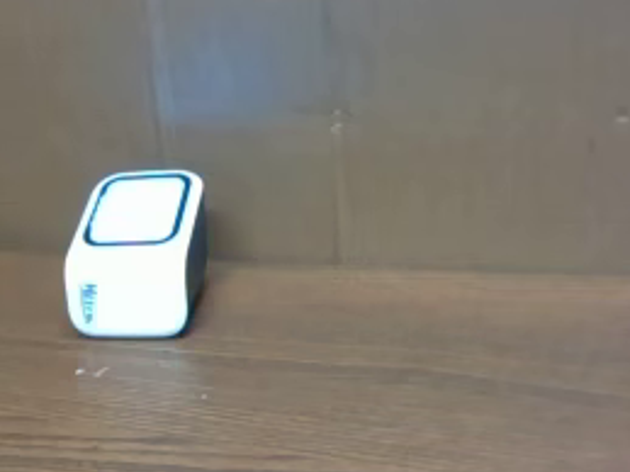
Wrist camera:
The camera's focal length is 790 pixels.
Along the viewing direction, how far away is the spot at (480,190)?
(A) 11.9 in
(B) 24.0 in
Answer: (B)
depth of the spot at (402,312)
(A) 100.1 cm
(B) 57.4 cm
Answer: (B)
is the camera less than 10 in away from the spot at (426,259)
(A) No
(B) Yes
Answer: (A)
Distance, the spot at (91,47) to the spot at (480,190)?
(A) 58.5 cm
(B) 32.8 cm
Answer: (B)
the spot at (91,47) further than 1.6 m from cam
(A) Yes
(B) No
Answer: (B)
